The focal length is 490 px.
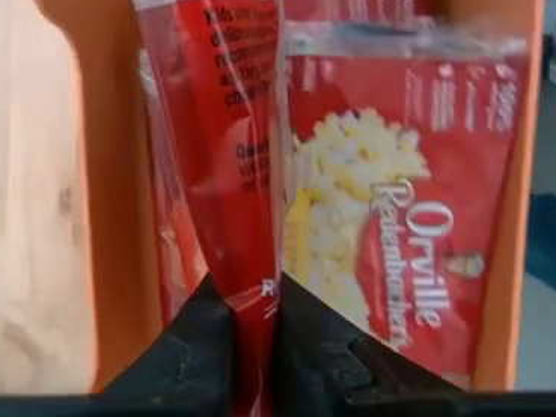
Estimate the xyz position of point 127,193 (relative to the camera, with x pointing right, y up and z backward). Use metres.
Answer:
(-0.084, 0.008, -0.265)

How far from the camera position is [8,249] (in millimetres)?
303

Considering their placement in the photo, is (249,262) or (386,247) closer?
(249,262)

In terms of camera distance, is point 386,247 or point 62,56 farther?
point 62,56

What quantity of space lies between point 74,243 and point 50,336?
70 mm

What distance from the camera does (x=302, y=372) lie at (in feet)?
0.240

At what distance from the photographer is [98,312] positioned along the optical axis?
0.764 feet

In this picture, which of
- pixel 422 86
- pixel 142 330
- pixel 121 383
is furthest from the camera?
pixel 142 330

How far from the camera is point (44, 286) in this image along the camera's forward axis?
1.013 ft

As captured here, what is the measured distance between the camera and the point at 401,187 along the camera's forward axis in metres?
0.192

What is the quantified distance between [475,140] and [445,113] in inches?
0.58

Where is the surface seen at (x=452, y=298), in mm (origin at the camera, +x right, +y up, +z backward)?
(69, -36, -206)

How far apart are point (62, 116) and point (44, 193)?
0.051 metres

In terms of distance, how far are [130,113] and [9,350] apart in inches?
7.51

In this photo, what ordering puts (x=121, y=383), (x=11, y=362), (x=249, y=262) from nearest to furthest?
(x=121, y=383)
(x=249, y=262)
(x=11, y=362)

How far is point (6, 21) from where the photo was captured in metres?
0.280

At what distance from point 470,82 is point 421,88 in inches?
0.65

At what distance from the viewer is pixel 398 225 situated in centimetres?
19.6

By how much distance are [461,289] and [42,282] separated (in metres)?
0.252

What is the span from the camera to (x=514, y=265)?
196 millimetres

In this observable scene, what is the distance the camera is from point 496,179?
0.634 feet

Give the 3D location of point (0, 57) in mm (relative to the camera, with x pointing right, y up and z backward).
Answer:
(-173, 95, -283)

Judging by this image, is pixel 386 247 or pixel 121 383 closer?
pixel 121 383
